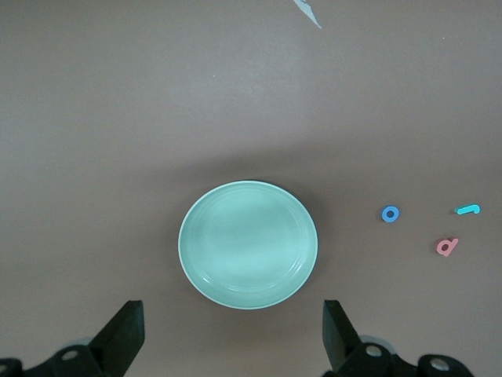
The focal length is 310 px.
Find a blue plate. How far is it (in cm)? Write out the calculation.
Location: (248, 239)
Edges: (178, 245), (317, 245)
Size in the image = 317 - 178 = 139 px
True size ~ 19.7 cm
Depth = focal length * true size / size in the image = 310 * 19.7 / 139 = 43.9 cm
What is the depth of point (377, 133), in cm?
42.2
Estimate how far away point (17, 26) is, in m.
0.38
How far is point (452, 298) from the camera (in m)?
0.49
